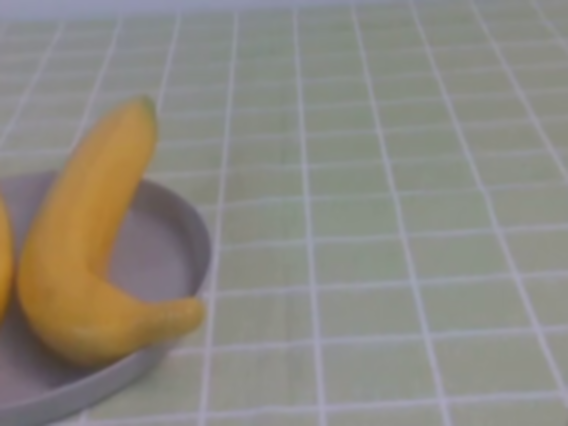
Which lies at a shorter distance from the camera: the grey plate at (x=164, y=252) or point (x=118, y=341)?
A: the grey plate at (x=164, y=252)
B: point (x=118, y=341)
B: point (x=118, y=341)
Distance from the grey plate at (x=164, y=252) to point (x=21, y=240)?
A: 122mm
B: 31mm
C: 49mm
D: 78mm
D: 78mm
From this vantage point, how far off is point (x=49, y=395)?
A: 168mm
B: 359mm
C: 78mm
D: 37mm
B: 359mm
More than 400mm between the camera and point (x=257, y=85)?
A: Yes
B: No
A: Yes
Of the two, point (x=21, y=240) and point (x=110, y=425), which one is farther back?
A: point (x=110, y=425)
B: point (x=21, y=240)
B: point (x=21, y=240)
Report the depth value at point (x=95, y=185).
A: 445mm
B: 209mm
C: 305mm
A: 445mm
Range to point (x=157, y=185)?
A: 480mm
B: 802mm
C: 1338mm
A: 480mm
